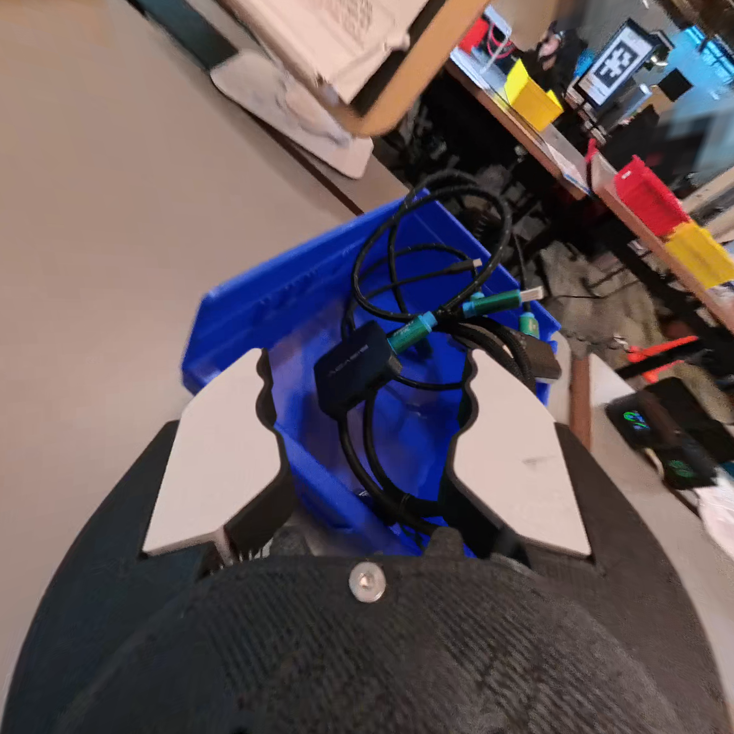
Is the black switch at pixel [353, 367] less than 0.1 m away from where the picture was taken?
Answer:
No
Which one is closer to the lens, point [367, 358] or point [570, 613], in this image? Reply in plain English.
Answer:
Point [570, 613] is closest.
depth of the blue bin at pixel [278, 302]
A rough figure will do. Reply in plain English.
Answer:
About 0.22 m from the camera.
